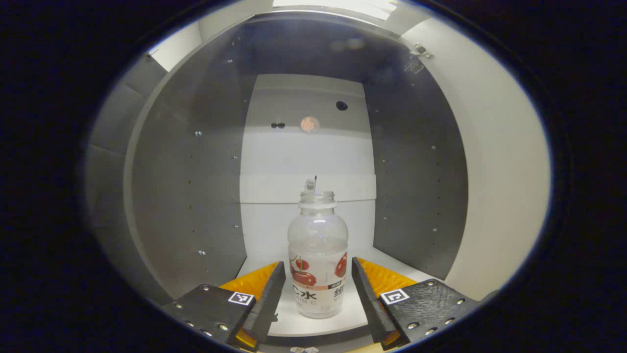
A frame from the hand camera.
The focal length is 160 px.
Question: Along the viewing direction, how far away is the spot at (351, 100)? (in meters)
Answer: 0.463

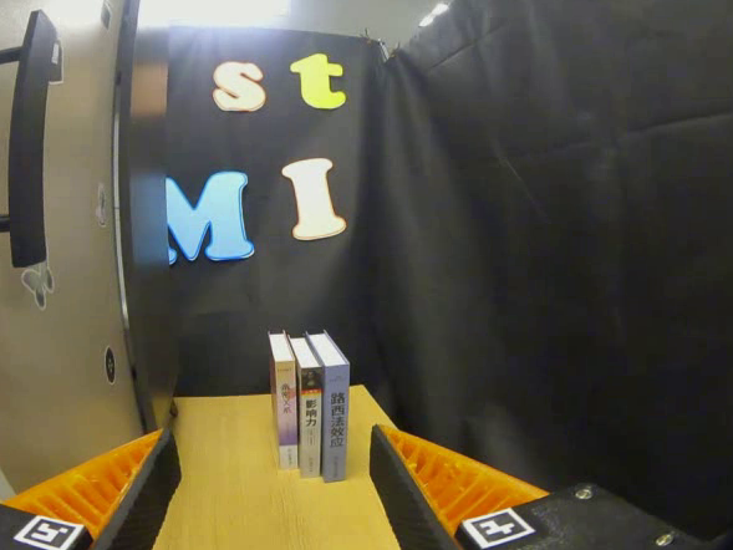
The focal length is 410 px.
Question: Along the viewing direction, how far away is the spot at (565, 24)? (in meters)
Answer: 0.641

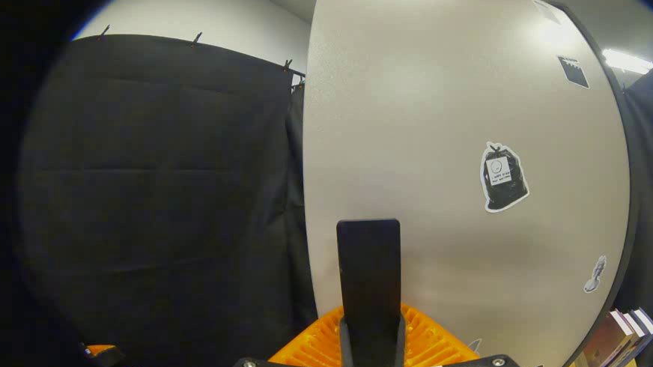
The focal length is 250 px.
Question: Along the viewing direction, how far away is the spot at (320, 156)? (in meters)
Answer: 0.202

